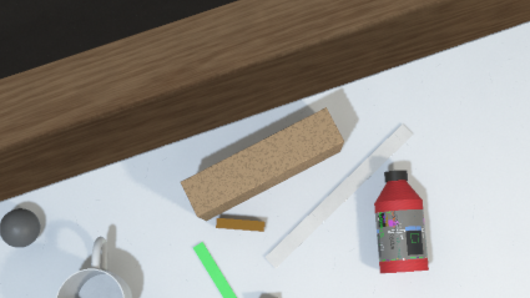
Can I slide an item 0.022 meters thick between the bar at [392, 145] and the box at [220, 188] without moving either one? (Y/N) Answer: Y.
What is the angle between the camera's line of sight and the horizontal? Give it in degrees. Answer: 82
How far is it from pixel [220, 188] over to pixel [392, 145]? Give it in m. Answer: 0.249
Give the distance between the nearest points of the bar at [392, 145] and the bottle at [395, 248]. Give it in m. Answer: 0.019
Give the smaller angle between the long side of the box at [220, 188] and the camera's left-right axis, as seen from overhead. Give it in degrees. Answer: 27
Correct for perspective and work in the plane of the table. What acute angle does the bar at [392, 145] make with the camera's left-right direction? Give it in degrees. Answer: 44
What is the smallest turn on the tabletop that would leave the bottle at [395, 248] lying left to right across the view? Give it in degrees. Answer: 86
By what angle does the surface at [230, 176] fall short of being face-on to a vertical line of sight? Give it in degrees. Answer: 0
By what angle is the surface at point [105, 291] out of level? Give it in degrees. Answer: 0
